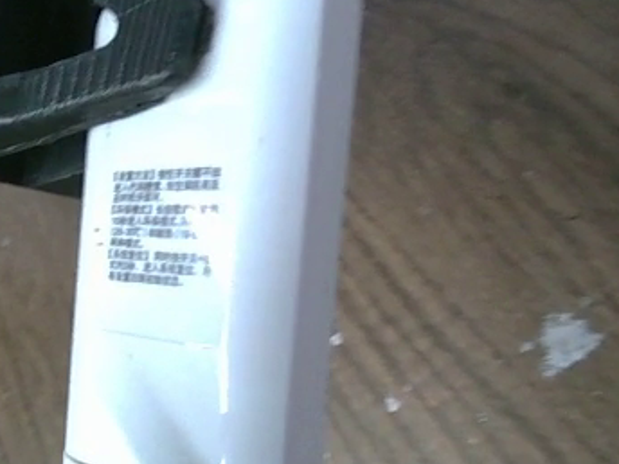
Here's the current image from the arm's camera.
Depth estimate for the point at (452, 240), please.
257 mm.

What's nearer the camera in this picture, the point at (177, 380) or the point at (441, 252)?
The point at (177, 380).

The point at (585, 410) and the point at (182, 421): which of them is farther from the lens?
The point at (585, 410).

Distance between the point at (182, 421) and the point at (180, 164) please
44 mm.

